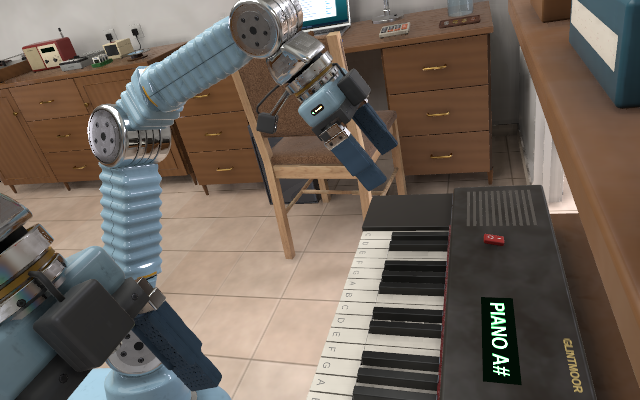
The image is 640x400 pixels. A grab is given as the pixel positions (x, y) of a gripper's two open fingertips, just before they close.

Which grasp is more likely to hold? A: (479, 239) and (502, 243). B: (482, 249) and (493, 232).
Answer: B

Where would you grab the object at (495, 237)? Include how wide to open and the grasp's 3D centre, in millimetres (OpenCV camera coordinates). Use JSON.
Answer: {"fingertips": [[485, 254], [498, 228]], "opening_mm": 64, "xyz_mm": [237, 56, 628]}

